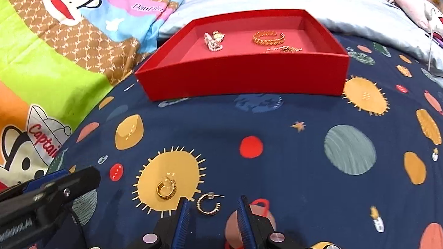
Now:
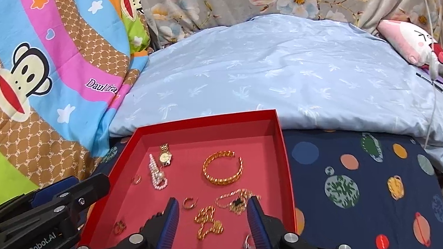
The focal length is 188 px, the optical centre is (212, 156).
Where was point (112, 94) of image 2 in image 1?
[158, 12]
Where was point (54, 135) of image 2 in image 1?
[103, 36]
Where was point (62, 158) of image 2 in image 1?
[110, 50]
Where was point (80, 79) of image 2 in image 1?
[126, 2]
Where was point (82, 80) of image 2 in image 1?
[128, 3]
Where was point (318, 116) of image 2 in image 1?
[338, 20]
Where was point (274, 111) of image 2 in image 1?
[304, 10]
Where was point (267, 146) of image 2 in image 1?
[301, 34]
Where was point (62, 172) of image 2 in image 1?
[111, 58]
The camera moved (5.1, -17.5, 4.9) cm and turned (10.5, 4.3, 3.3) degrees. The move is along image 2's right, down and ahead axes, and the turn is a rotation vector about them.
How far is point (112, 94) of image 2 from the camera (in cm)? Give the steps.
Same point in image 1: (158, 12)
Lens distortion: too large to triangulate
Estimated depth: about 43.2 cm
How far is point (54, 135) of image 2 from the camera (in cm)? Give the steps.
Same point in image 1: (103, 36)
Lens distortion: too large to triangulate
Estimated depth: about 32.2 cm
